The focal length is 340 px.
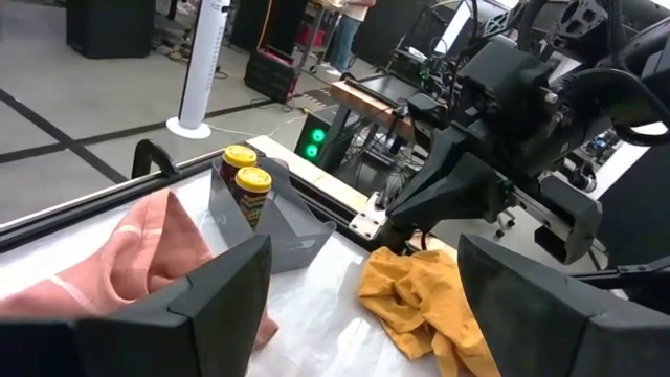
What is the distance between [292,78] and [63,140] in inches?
84.78

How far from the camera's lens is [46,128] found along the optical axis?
6.266 feet

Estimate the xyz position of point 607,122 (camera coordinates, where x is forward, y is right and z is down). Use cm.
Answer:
(24.4, 19.7, -5.1)

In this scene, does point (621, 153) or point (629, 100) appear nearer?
point (629, 100)

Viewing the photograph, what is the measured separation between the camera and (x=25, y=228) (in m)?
0.394

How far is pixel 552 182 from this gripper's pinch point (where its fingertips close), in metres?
0.163

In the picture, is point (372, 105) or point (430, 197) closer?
point (430, 197)

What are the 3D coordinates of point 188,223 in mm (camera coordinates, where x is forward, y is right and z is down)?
(385, -169, 36)

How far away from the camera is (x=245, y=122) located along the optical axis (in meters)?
2.944

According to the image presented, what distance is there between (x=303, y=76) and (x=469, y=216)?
4.801m

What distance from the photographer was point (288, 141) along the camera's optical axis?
2925mm

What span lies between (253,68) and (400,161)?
2016 mm

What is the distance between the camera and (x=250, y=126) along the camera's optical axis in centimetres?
290.1

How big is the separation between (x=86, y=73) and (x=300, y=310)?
302.4 cm

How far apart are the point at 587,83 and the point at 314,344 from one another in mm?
391

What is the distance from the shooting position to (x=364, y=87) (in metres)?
1.785

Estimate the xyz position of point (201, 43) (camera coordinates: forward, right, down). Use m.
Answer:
(2.146, -0.865, -0.944)

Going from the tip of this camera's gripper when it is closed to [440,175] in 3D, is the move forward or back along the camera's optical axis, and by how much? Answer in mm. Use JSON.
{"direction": "forward", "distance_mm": 155}

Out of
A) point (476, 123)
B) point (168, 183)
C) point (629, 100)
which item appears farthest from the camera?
point (168, 183)

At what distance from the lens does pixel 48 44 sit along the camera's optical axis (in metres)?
2.735

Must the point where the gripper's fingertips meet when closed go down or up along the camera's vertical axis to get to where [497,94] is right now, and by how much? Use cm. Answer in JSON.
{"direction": "up", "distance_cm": 8.1}

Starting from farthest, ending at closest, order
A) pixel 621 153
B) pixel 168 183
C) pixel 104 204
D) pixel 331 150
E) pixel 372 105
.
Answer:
pixel 621 153 > pixel 331 150 > pixel 372 105 > pixel 168 183 > pixel 104 204

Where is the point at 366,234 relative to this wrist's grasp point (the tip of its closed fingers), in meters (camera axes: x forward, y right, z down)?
(0.538, 0.046, 0.062)

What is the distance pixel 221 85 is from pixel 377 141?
177.6 centimetres

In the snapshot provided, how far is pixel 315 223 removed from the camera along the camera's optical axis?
1.896 ft

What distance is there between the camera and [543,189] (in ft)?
0.691
